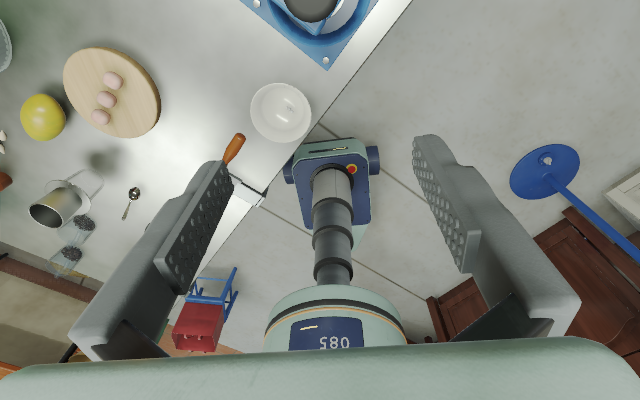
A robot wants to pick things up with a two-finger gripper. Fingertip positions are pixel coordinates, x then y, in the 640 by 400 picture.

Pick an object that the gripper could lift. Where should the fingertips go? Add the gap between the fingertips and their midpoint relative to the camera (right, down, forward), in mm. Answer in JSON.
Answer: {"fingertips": [[121, 183], [149, 201]], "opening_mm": 76, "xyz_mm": [-468, -18, 773]}

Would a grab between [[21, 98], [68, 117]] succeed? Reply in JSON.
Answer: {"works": true}

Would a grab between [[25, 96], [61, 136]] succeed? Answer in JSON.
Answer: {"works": true}

